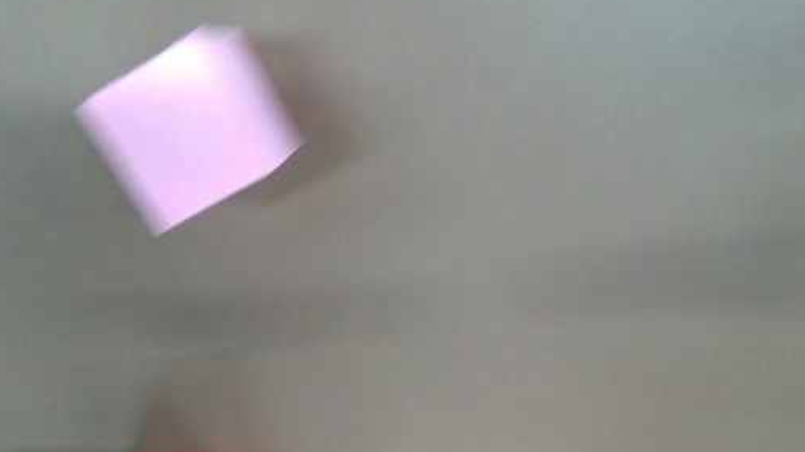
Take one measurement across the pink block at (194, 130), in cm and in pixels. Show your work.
Real size ≈ 6.2 cm
Edge pixels: (150, 60), (233, 191)
Apparent size = sqrt((233 - 150)^2 + (191 - 60)^2) = 155 px
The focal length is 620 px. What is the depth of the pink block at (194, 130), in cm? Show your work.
Distance = focal length * real size / apparent size = 620 * 6.2 / 155 = 24.8 cm
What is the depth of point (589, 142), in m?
0.31
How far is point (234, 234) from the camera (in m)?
0.34
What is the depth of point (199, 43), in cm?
24.8
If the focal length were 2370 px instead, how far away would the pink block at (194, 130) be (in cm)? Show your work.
Distance = focal length * real size / apparent size = 2370 * 6.2 / 155 = 94.8 cm
